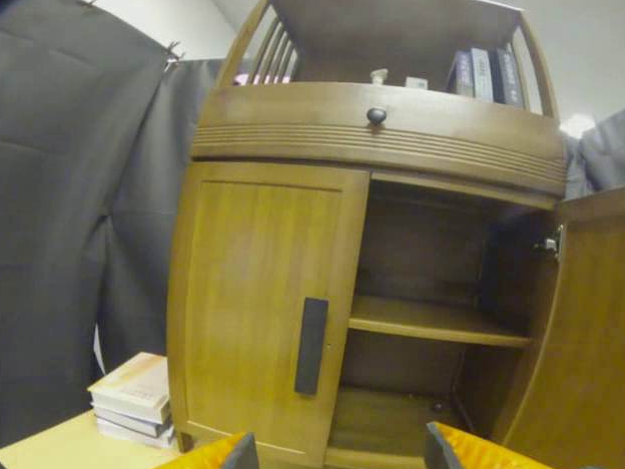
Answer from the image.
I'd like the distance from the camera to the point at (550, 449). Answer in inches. 8.3 inches.
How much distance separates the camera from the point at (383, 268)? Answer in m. 0.763 meters.
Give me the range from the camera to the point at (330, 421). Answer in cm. 40.3 centimeters.
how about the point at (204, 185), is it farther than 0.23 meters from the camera Yes.
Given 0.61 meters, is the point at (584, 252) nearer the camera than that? Yes.
